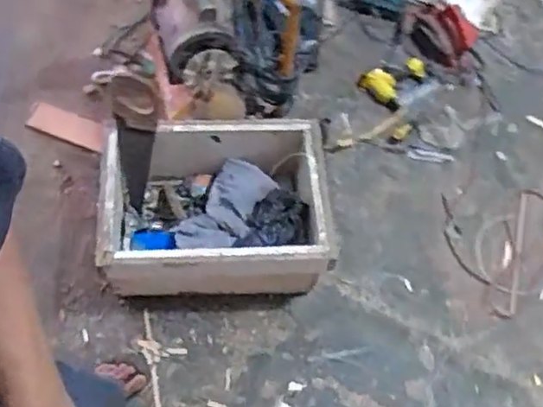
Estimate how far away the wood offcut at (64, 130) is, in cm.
176.4
